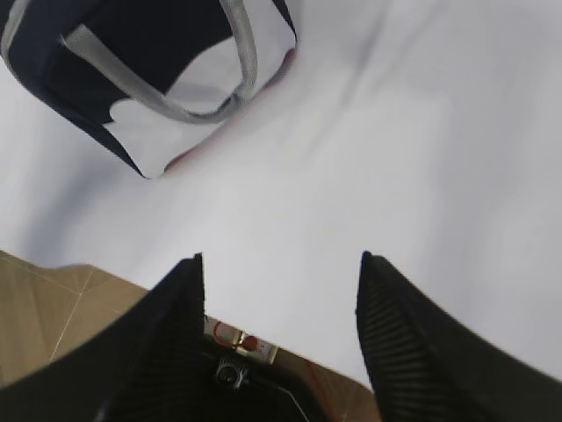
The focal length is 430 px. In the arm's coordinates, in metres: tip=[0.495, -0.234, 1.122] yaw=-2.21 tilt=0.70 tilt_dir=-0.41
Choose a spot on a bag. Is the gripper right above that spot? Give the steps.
Bag: pixel (147, 75)
Spot straight below the gripper: (333, 297)
Offset right in the image ≈ -0.132 m
Offset up in the image ≈ 0.171 m
Image right, in the arm's axes = (cos(yaw), sin(yaw)) = (cos(-2.21), sin(-2.21)) = (-0.597, -0.803)
Image up, in the arm's axes = (-sin(yaw), cos(yaw)) = (0.803, -0.597)
Move = offset right × image right + offset up × image up = -0.132 × (-0.597, -0.803) + 0.171 × (0.803, -0.597) = (0.216, 0.004) m
New position = tip + move = (0.495, -0.234) + (0.216, 0.004) = (0.711, -0.230) m
Length of the move = √(0.216² + 0.004²) = 0.216 m
Lined up (within 0.02 m)? 0.216 ≥ 0.02, so no
